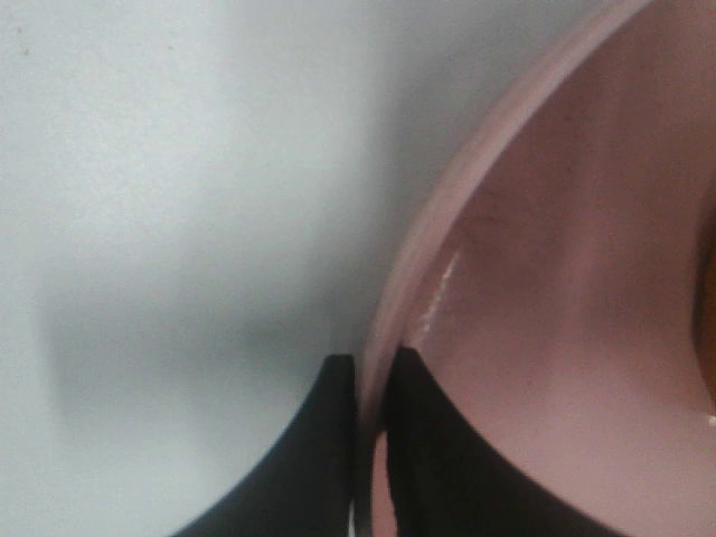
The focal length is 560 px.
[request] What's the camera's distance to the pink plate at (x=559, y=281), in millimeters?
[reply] 119
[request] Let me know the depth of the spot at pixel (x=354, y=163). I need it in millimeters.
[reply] 118
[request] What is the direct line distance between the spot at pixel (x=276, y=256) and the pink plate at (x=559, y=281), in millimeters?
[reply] 61
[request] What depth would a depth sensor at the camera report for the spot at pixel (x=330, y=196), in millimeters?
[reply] 120
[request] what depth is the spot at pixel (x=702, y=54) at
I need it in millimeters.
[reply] 107
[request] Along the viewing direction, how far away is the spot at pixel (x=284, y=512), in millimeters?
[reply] 63
